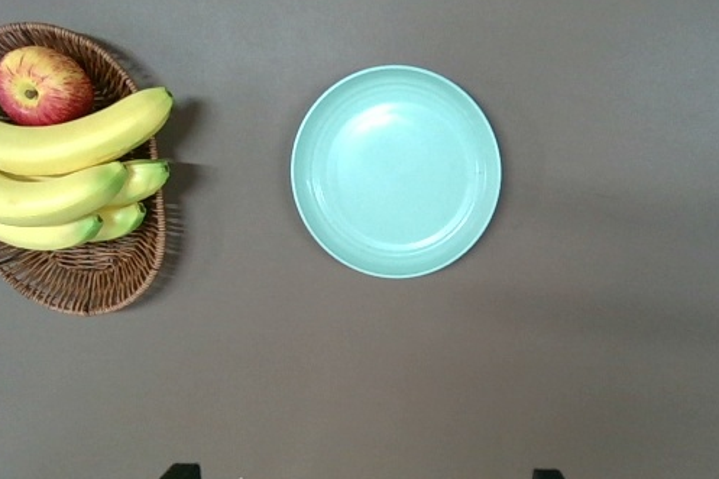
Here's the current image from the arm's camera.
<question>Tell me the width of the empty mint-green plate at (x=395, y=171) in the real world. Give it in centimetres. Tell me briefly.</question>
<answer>Around 20.0 centimeters, I'd say.</answer>
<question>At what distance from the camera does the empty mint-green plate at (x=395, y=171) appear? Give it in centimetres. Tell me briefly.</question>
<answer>Roughly 54.7 centimeters.</answer>
